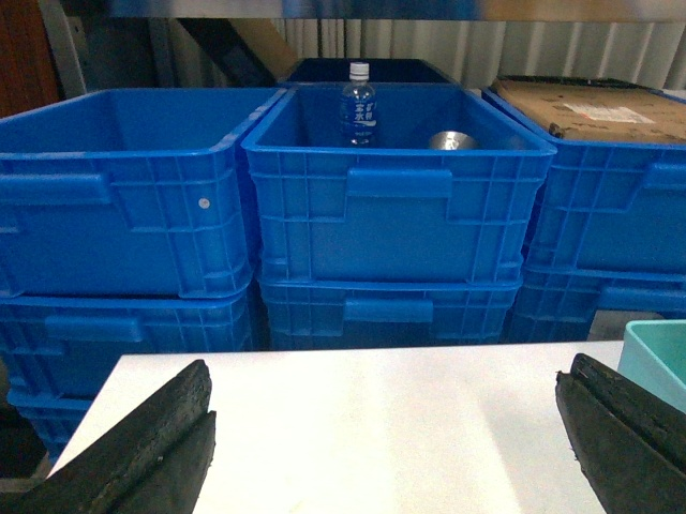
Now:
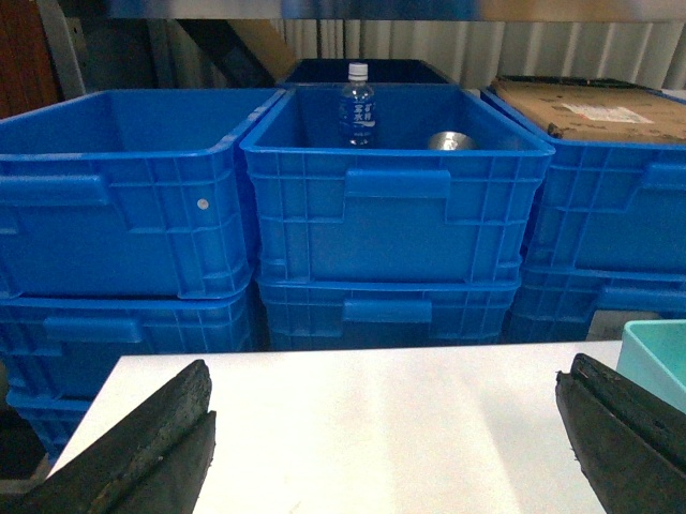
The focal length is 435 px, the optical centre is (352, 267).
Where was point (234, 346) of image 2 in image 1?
[235, 345]
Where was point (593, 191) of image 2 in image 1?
[594, 190]
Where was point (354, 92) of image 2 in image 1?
[355, 92]
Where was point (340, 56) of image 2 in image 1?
[341, 55]
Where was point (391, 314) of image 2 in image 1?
[392, 313]
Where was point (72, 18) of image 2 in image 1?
[73, 17]
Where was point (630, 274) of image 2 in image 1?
[632, 274]
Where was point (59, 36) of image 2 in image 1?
[60, 35]
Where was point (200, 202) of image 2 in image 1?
[202, 202]
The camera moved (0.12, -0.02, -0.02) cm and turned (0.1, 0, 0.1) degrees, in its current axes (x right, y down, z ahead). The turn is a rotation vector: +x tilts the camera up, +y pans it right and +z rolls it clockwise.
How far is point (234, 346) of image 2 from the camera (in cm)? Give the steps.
Match in image 1: (235, 345)
Lens distortion: small
Corrected for the turn = (235, 345) rotated by (-0.1, 0, -0.1) degrees = (235, 346)
Disparity in x = 235 - 234 = 1 px, too small to triangulate
Depth by eye ~ 50.2 cm
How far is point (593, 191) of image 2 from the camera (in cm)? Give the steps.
Match in image 1: (594, 190)
Lens distortion: small
Corrected for the turn = (594, 190) rotated by (-0.1, 0, -0.1) degrees = (594, 190)
Disparity in x = 594 - 593 = 1 px, too small to triangulate
Depth by eye ~ 48.3 cm
